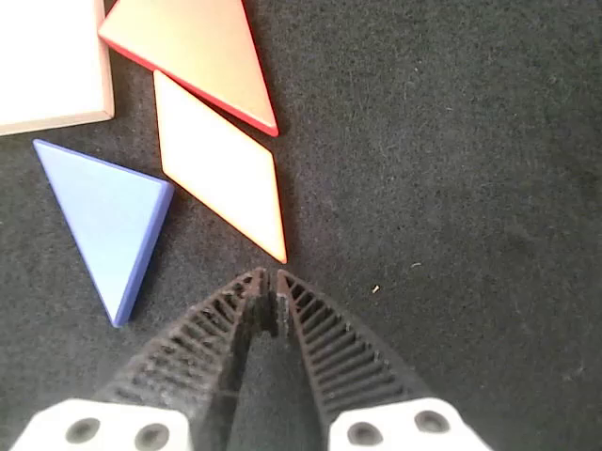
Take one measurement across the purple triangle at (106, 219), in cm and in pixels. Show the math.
True size ≈ 3.3 cm
Edges: (72, 235), (171, 192)
Size in pixels = √((171 - 72)² + (235 - 192)²) = 108 px
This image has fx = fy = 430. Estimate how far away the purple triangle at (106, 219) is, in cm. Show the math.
Distance from the camera = focal length × true size / size in pixels = 430 × 3.3 / 108 = 13.1 cm
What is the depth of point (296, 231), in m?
0.14
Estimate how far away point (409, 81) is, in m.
0.14
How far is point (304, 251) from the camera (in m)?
0.14
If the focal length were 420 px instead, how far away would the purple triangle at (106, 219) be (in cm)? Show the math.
Distance from the camera = focal length × true size / size in pixels = 420 × 3.3 / 108 = 12.8 cm
